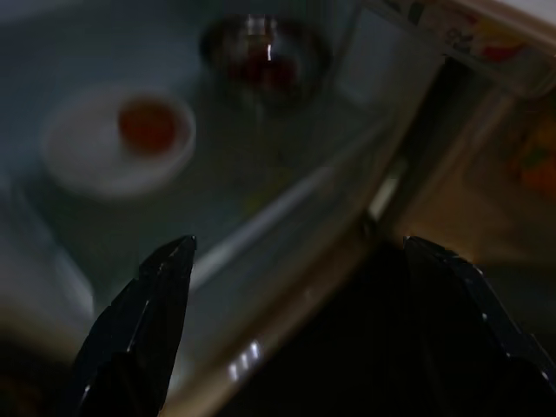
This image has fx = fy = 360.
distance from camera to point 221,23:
49 cm
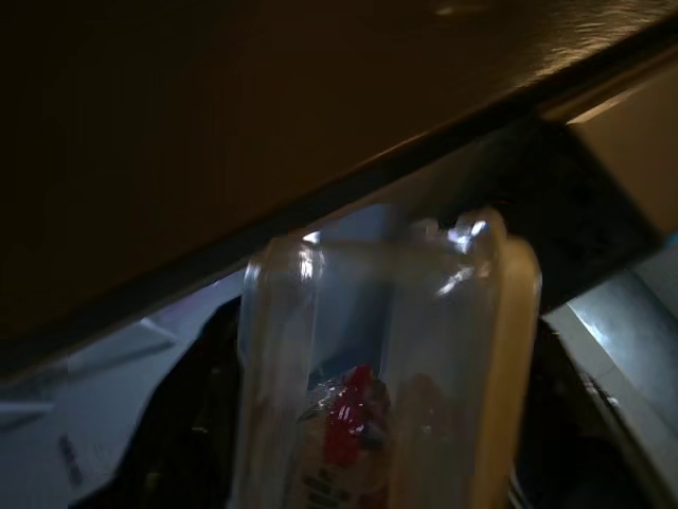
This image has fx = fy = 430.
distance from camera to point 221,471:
8 cm
